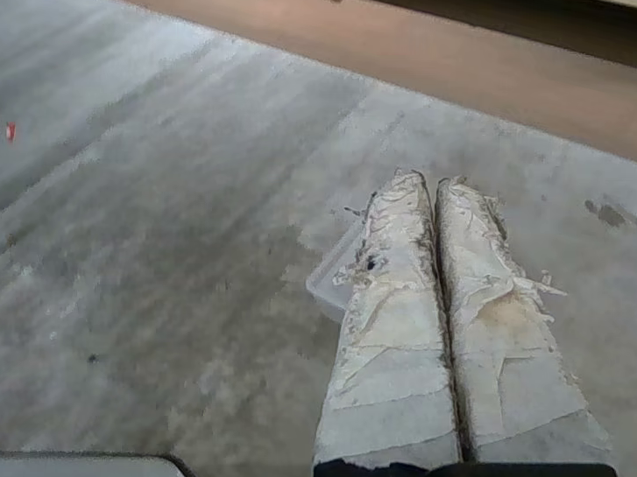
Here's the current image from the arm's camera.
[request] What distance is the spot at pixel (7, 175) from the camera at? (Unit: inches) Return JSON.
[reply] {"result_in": 46.3}
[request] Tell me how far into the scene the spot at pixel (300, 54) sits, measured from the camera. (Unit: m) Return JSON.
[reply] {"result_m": 1.346}
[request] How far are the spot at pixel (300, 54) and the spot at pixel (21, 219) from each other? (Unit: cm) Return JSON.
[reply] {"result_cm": 69.0}
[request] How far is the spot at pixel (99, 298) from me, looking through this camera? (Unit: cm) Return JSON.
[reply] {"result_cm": 94.2}
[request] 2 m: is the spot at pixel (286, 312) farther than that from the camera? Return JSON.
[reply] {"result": false}
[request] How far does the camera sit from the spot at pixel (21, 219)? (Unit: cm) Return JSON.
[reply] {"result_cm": 108.6}
